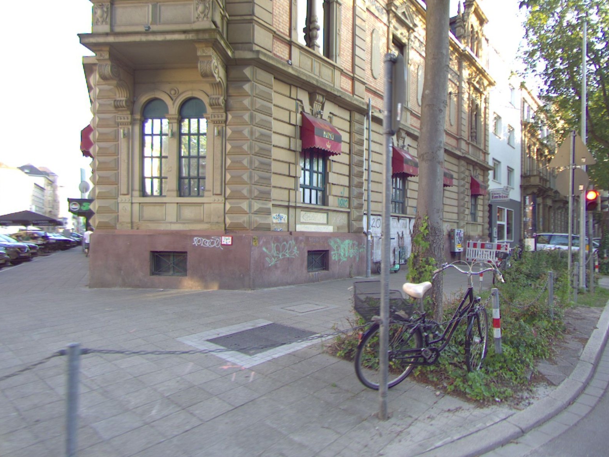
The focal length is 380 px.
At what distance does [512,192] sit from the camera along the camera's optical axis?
27066 millimetres

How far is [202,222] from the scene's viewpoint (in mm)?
8775

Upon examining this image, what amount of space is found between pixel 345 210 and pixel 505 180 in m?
19.2

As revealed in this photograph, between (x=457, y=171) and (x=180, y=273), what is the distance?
14.6 metres

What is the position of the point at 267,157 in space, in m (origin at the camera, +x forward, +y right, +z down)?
(9.05, -0.86, -1.60)

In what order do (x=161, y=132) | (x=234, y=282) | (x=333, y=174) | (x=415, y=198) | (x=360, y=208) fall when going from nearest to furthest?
1. (x=415, y=198)
2. (x=234, y=282)
3. (x=161, y=132)
4. (x=333, y=174)
5. (x=360, y=208)

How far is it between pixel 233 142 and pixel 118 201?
9.89 ft

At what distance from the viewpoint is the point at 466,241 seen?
1806 centimetres

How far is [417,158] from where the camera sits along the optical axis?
4583 mm

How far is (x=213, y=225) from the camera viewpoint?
8.72 m

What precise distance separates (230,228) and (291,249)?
5.46 ft

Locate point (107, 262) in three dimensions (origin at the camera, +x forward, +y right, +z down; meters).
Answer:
(9.02, -4.54, 0.75)

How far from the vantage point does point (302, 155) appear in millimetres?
10354

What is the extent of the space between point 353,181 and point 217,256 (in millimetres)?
4980

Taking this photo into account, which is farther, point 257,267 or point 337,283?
point 337,283

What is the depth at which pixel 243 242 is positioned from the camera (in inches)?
338

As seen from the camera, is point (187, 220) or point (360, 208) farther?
point (360, 208)

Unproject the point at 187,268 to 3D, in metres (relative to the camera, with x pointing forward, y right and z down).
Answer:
(8.73, -2.62, 0.88)

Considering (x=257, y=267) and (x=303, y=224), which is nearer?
(x=257, y=267)

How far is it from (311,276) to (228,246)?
8.43 ft

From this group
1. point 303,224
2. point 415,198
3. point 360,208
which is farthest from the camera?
point 360,208

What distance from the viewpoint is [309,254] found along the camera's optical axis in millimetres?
10410

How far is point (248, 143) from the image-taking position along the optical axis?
8.72 meters
